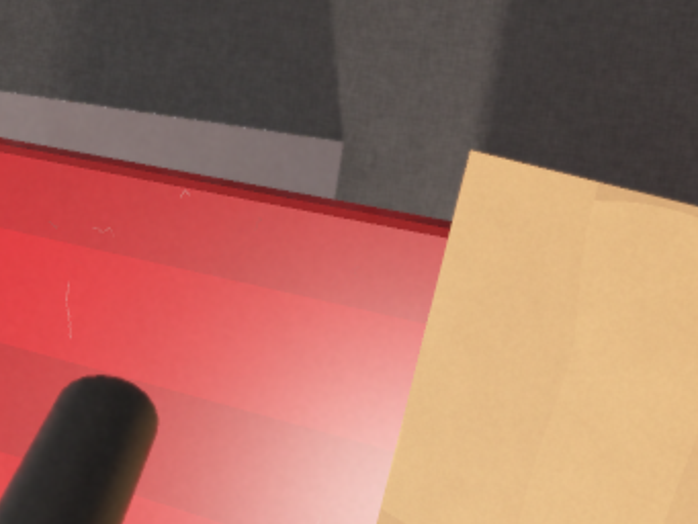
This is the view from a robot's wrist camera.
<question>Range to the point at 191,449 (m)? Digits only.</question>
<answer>0.230</answer>
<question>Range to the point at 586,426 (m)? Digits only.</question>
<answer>0.194</answer>
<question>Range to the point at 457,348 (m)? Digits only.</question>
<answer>0.203</answer>
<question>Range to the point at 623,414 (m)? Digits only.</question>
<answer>0.191</answer>
